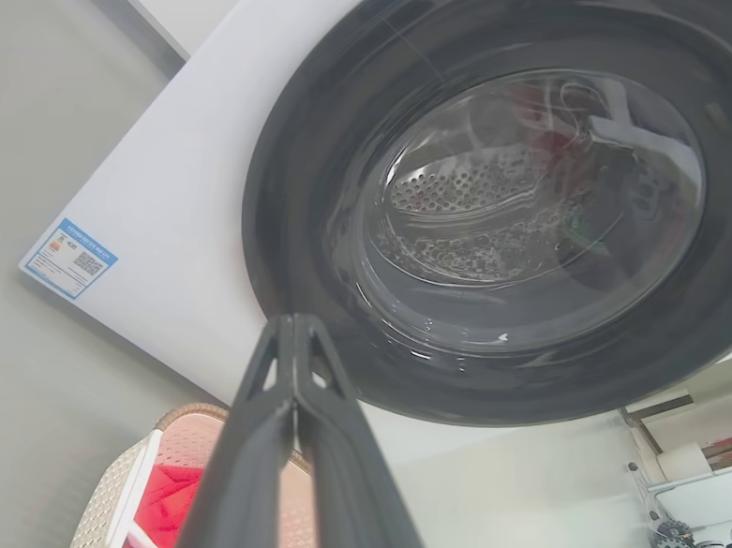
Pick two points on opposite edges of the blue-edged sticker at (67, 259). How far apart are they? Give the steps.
Physical size ≈ 6.5 cm
Edge pixels: (45, 241), (93, 280)
Size in pixels = √((93 - 45)² + (280 - 241)²) = 62 px
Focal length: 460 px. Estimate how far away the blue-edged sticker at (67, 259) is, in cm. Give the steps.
Depth = focal length × physical size / size in pixels = 460 × 6.5 / 62 = 48.2 cm
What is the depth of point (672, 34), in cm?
27.7
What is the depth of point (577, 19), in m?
0.284
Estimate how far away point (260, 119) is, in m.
0.383
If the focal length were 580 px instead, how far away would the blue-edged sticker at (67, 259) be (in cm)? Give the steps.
Depth = focal length × physical size / size in pixels = 580 × 6.5 / 62 = 60.8 cm
